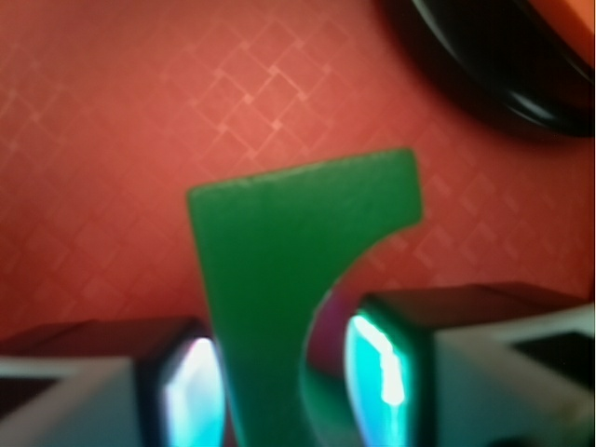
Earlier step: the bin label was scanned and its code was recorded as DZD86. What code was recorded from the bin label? DZD86
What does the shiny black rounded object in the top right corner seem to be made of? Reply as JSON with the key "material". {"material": "plastic"}
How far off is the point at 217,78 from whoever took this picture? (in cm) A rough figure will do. 6
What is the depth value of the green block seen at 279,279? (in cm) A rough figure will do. 7
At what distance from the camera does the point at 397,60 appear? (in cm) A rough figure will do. 7
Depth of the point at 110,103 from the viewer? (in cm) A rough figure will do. 6
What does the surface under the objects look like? It is a red surface with a faint woven or crosshatched pattern.
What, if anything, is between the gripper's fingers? A flat-faced green piece with a curved cut-out is between the gripper's fingers.
